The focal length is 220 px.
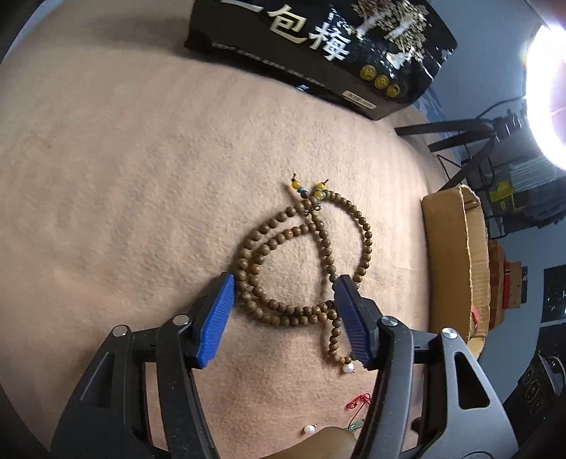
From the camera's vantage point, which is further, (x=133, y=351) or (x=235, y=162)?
(x=235, y=162)

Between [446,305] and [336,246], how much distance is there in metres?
0.181

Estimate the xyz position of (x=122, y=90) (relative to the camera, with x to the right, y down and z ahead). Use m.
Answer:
(-0.112, -0.092, 0.098)

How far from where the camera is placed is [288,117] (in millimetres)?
163

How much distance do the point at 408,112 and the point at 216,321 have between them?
418 mm

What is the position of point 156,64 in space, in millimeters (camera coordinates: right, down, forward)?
(-99, -123, 113)

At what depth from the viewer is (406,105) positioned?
0.193 m

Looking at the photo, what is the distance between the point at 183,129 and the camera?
0.390 feet

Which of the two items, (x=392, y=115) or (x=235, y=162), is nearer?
(x=235, y=162)

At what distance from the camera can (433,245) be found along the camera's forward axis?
22.6 centimetres

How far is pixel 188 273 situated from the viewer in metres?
0.107

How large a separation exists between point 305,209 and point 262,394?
0.130 meters

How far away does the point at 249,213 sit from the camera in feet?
0.430

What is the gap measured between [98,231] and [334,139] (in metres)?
0.193

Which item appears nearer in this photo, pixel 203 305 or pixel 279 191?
pixel 203 305

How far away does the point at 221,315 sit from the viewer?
3.57 inches

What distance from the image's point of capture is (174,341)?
0.062 metres

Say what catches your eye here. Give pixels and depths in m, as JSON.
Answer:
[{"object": "tan blanket", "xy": [123, 176], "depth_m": 0.097}]
